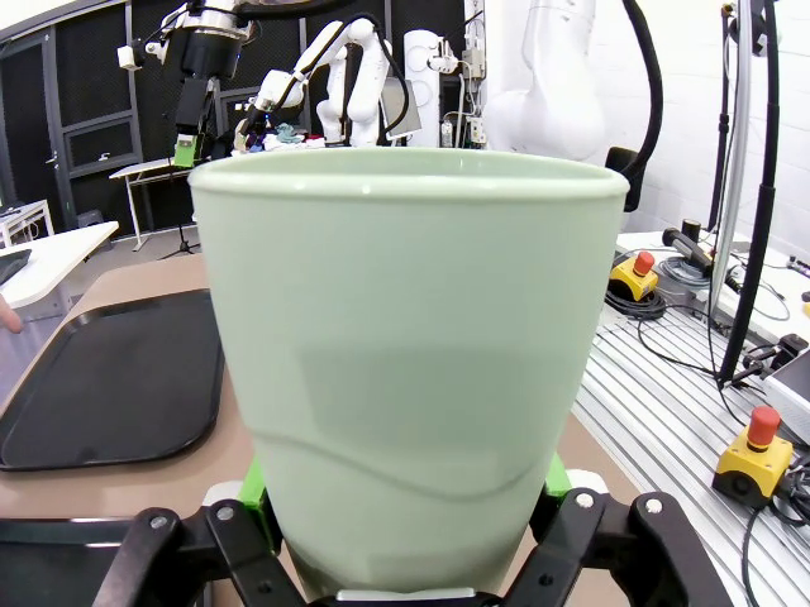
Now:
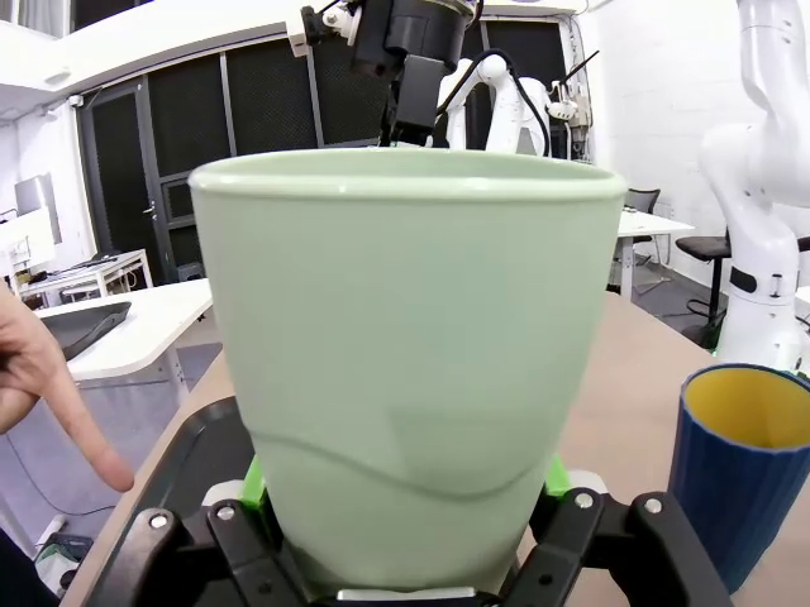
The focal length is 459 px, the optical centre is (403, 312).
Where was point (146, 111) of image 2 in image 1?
[51, 62]
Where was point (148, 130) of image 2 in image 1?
[53, 81]
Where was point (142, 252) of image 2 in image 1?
[44, 202]
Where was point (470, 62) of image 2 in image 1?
[339, 24]
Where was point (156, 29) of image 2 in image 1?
out of view
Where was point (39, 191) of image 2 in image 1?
out of view
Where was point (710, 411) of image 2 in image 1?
hidden
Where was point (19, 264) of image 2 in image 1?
out of view
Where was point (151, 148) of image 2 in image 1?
[55, 99]
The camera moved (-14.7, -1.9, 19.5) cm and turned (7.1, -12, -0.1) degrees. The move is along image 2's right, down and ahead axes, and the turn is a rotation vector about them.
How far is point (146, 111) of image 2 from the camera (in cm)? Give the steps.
Match in image 1: (51, 62)
Lens distortion: too large to triangulate
Estimated depth ≈ 392.8 cm
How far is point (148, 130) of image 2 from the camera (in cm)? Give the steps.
Match in image 1: (53, 81)
Lens distortion: too large to triangulate
Estimated depth ≈ 398.5 cm
